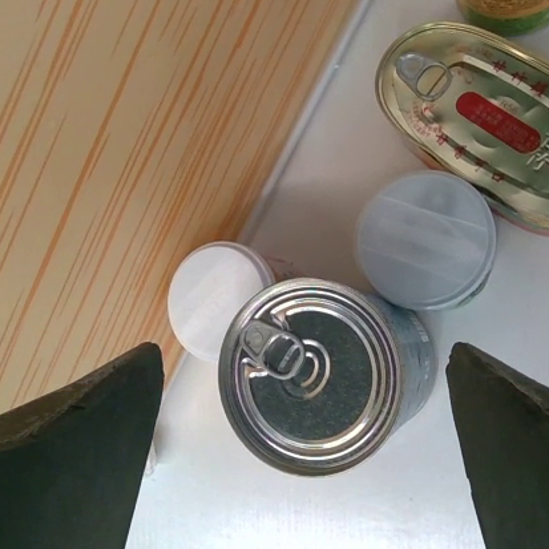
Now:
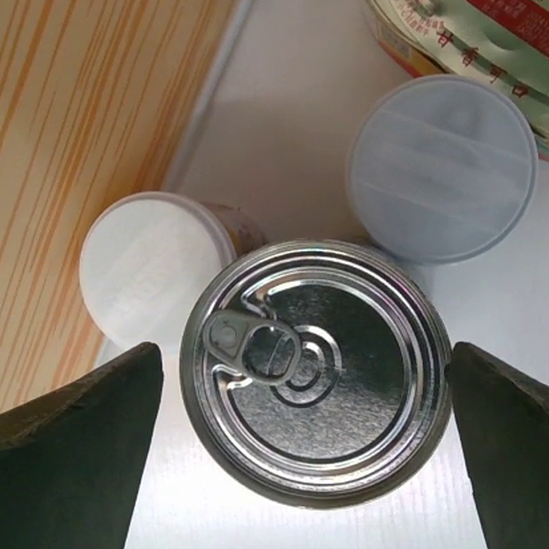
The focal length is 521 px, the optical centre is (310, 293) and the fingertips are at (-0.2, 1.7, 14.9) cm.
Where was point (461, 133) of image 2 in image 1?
[438, 211]
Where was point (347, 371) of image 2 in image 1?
[333, 377]
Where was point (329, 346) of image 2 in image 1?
[323, 357]
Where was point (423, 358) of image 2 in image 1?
[386, 373]
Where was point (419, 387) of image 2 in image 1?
[381, 395]
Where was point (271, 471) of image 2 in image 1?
[270, 444]
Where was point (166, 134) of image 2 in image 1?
[241, 206]
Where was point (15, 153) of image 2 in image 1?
[134, 208]
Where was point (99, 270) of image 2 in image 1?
[181, 295]
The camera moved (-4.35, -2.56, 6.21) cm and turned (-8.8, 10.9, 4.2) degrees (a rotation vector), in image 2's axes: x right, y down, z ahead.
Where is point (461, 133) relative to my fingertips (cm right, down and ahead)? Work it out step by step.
Match in image 1: (438, 211)
Lens distortion: small
Without the rotation = (438, 211) rotated by (8.8, -10.9, -4.2) degrees = (330, 124)
Disparity in x = 330 − 461 = -131 px
Pixels from centre = 330 − 310 = 20 px
Depth = (focal length × move right − pixels from centre × move ahead) ÷ disparity = (521 × (-4.35) − 20 × 6.21) ÷ (-131) = (-2266.35 − 124.2) ÷ (-131) = -2390.55 ÷ (-131) = 18.2 cm
Right of the camera = (x − centre x) × depth ÷ focal length = (461 − 310) × 18.2 ÷ 521 = 5.3 cm
Down from the camera = (y − centre y) × depth ÷ focal length = (133 − 293) × 18.2 ÷ 521 = -5.6 cm
From the fingertips = (right, down, depth) − fingertips = (5.3, -5.6, 18.2) − (-0.2, 1.7, 14.9) = (5.5, -7.3, 3.3) cm
Between the fingers? no
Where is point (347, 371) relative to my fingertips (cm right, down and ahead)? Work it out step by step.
Match in image 1: (333, 377)
Lens distortion: small
Without the rotation = (333, 377) rotated by (8.8, -10.9, -4.2) degrees = (237, 298)
Disparity in x = 237 − 347 = -110 px
Pixels from centre = 237 − 310 = -73 px
Depth = (focal length × move right − pixels from centre × move ahead) ÷ disparity = (521 × (-4.35) − (-73) × 6.21) ÷ (-110) = (-2266.35 − (-453.33)) ÷ (-110) = -1813.02 ÷ (-110) = 16.5 cm
Right of the camera = (x − centre x) × depth ÷ focal length = (347 − 310) × 16.5 ÷ 521 = 1.2 cm
Down from the camera = (y − centre y) × depth ÷ focal length = (371 − 293) × 16.5 ÷ 521 = 2.5 cm
From the fingertips = (right, down, depth) − fingertips = (1.2, 2.5, 16.5) − (-0.2, 1.7, 14.9) = (1.4, 0.8, 1.6) cm
Between the fingers? maybe
